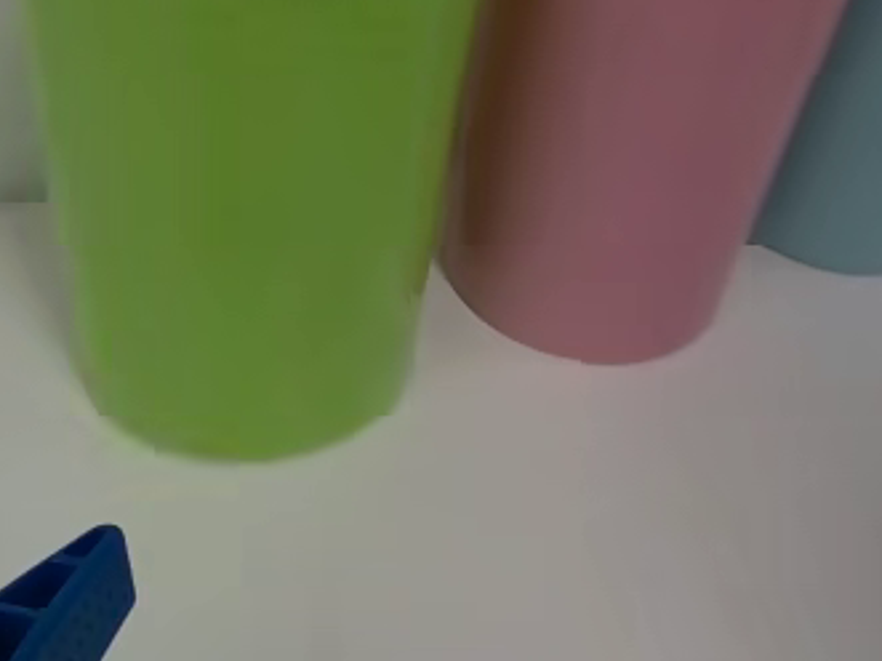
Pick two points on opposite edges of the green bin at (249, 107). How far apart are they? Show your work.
Real span ≈ 14.4 cm
Edge pixels: (33, 80), (446, 163)
Apparent span = √((446 - 33)² + (163 - 80)²) = 421 px
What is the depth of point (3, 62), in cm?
48.4
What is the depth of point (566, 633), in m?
0.39
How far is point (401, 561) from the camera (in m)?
0.40
